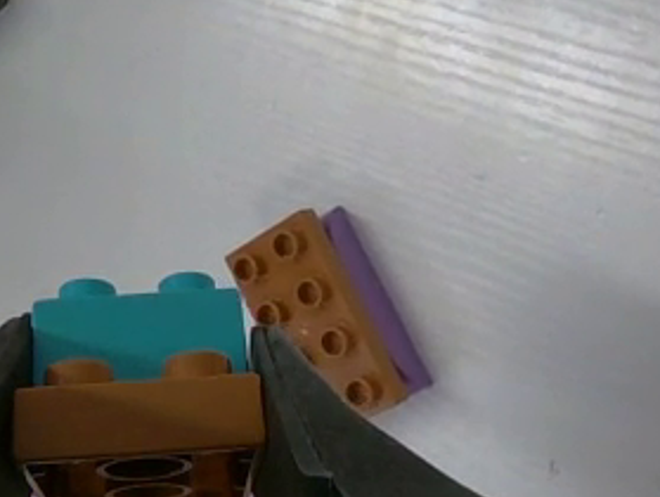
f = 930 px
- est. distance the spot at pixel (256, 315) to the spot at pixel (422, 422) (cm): 6.2
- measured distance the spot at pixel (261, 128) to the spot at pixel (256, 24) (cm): 3.5
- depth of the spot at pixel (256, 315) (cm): 28.5
